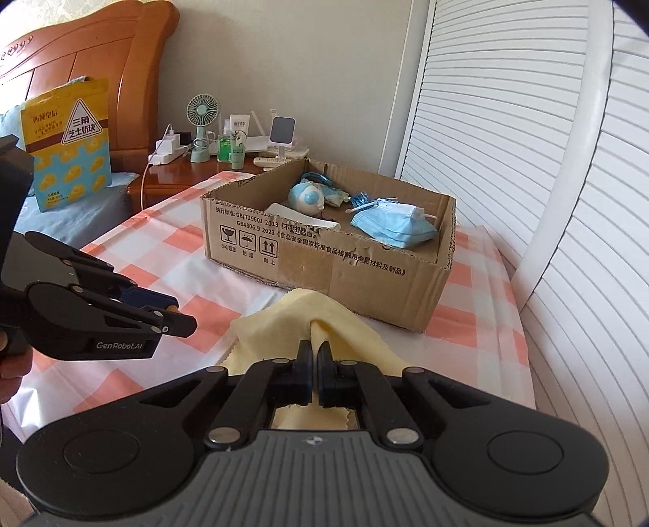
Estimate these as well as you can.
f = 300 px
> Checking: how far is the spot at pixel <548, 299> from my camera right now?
0.320 m
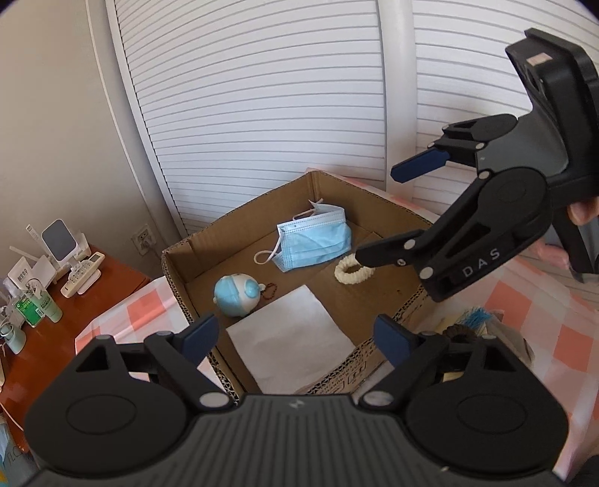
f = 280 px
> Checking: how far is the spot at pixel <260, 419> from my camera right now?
0.053 m
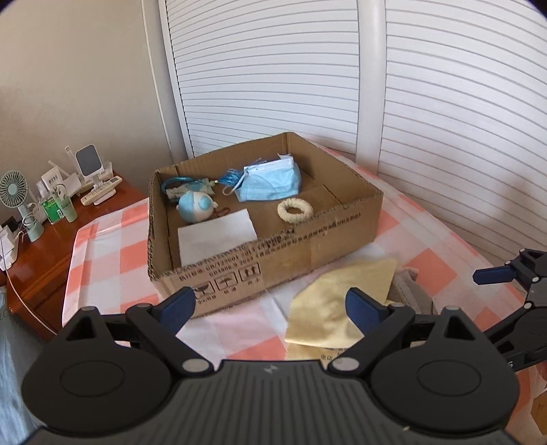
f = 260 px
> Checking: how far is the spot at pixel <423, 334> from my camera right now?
0.077 m
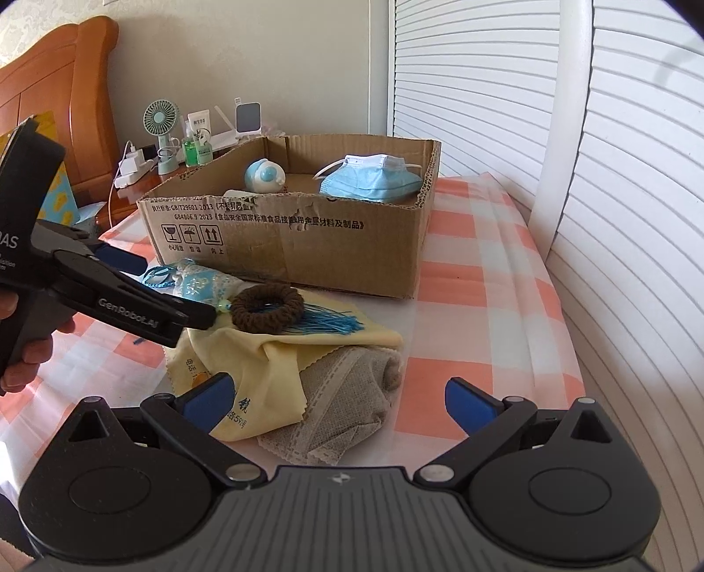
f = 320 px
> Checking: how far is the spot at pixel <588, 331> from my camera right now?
0.284 m
